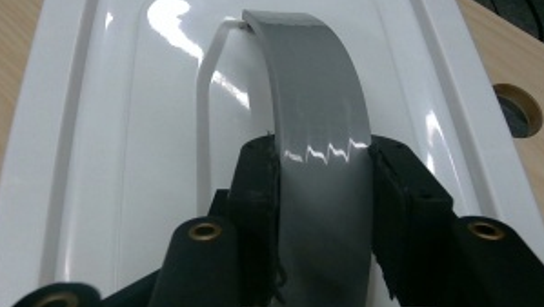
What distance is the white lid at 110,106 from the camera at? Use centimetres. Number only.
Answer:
19.9
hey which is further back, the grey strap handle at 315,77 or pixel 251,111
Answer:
pixel 251,111
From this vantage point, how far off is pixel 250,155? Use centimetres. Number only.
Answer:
9.5
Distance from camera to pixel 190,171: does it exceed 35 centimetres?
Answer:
Nope.
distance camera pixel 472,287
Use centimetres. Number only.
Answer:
6.1
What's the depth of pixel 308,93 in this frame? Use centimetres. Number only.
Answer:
11.0
